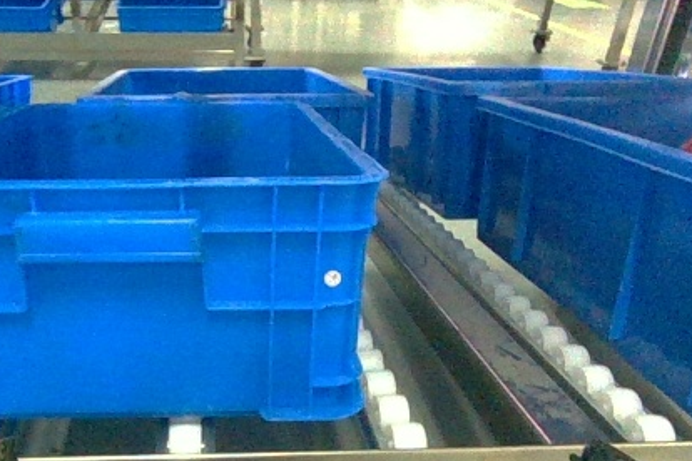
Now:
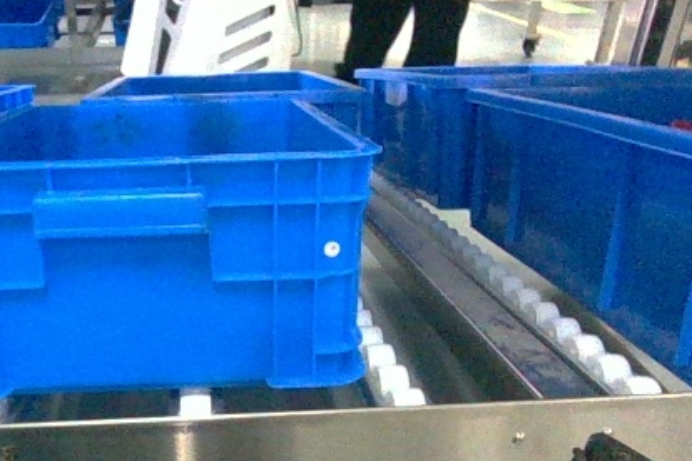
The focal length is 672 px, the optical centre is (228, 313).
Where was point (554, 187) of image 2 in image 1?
[566, 205]
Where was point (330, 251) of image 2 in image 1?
[330, 280]
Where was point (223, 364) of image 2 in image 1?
[214, 394]
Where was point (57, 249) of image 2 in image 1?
[42, 272]
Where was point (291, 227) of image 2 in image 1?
[290, 256]
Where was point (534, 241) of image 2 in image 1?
[543, 257]
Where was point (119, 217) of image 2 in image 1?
[107, 243]
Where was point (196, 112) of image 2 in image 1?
[196, 114]
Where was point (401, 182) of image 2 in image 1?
[406, 187]
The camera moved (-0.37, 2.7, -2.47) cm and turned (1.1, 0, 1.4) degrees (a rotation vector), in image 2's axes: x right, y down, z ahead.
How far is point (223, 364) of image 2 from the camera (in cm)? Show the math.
Match in image 1: (214, 394)
Lens distortion: small
Without the rotation = (214, 394) rotated by (-1.1, 0, -1.4) degrees = (216, 407)
Parallax in y = 407 - 364 = 43 px
Pixels from centre = 407 - 313 = 94 px
Depth = (focal length × move down - pixels from centre × move ahead) / parallax = (672 × 2.7 - 94 × (-2.47)) / 43 = (1814.4 - (-232.18)) / 43 = 2046.58 / 43 = 47.6 cm
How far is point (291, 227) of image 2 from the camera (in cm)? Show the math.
Match in image 1: (290, 256)
Lens distortion: small
Without the rotation = (290, 256) rotated by (-1.1, 0, -1.4) degrees = (289, 267)
Parallax in y = 267 - 227 = 40 px
Pixels from centre = 267 - 313 = -46 px
Depth = (focal length × move down - pixels from centre × move ahead) / parallax = (672 × 2.7 - (-46) × (-2.47)) / 40 = (1814.4 - 113.62) / 40 = 1700.78 / 40 = 42.5 cm
